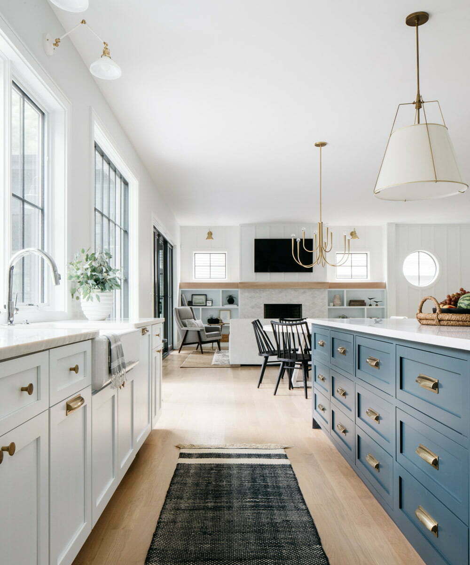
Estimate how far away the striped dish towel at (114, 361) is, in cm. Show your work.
Edge pixels: (112, 333), (119, 388)
Real span ≈ 22.9 cm
Span in pixels = √((119 − 112)² + (388 − 333)²) = 55 px
Focal length ≈ 440 px
Distance from the camera = focal length × real span / span in pixels = 440 × 22.9 / 55 = 183.2 cm
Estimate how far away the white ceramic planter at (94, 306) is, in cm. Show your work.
Edge pixels: (80, 305), (113, 305)
Real span ≈ 19.5 cm
Span in pixels = 113 − 80 = 33 px
Distance from the camera = focal length × real span / span in pixels = 440 × 19.5 / 33 = 260.0 cm
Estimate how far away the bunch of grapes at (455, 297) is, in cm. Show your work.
Edge pixels: (464, 288), (446, 307)
Real span ≈ 13.3 cm
Span in pixels = √((464 − 446)² + (307 − 288)²) = 26 px
Distance from the camera = focal length × real span / span in pixels = 440 × 13.3 / 26 = 225.1 cm
